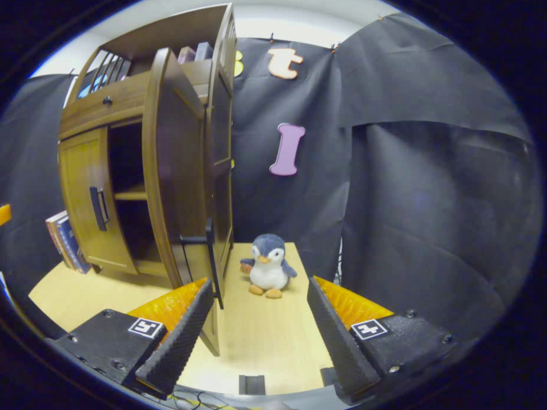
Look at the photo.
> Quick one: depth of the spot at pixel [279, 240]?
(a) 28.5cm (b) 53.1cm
b
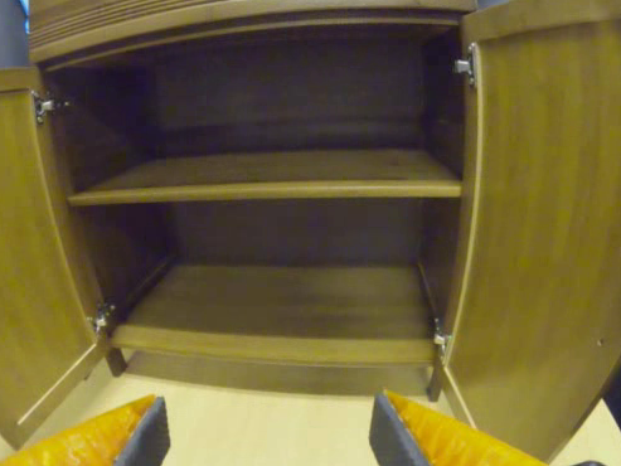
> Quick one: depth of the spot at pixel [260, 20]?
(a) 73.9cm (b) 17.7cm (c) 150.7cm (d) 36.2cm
d
